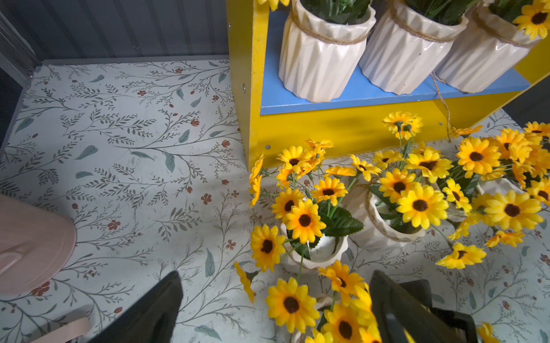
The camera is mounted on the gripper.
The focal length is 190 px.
The distance from the camera to the blue board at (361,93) is 0.257 m.
The blue board is positioned to the gripper's right.
Along where the gripper points, the separation between its tips and the floor pot at (323,47) is 0.149 m.
